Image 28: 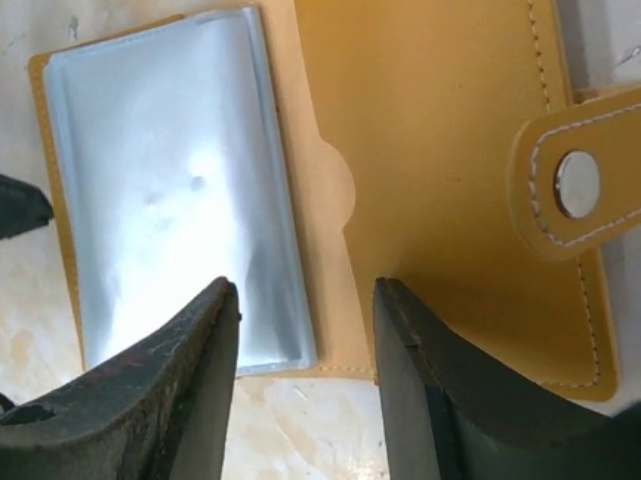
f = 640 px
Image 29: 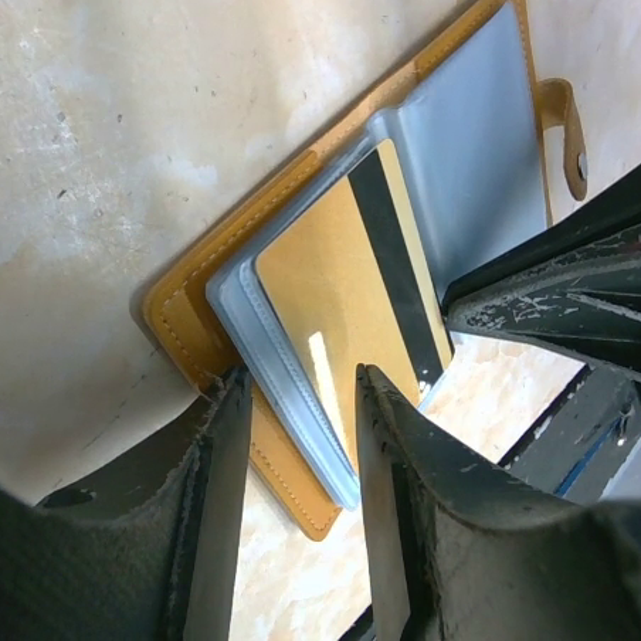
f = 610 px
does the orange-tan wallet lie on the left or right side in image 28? right
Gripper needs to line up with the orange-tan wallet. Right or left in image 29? left
